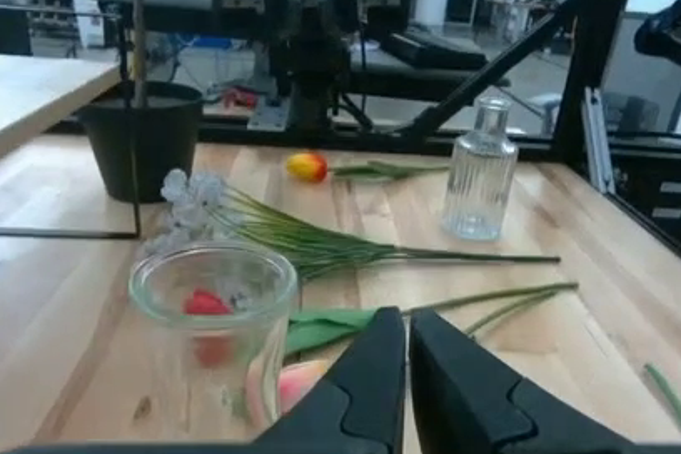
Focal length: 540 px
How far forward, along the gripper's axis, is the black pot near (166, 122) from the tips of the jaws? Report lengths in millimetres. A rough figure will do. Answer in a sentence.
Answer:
Counting only the direction the gripper points, the black pot is ahead of the jaw tips by 404mm.
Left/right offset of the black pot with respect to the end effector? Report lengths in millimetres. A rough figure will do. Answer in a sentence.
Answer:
Relative to the jaws, the side-to-side position of the black pot is 188mm to the left.
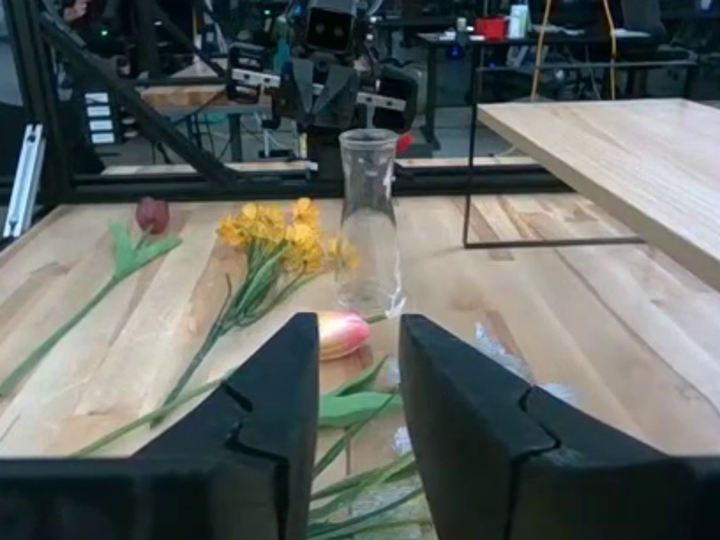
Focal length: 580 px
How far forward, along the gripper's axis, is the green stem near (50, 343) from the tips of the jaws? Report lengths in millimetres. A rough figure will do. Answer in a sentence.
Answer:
Counting only the direction the gripper points, the green stem near (50, 343) is ahead of the jaw tips by 297mm.
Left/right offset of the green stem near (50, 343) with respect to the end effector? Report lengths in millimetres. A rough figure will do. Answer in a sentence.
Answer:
Relative to the jaws, the side-to-side position of the green stem near (50, 343) is 221mm to the left.
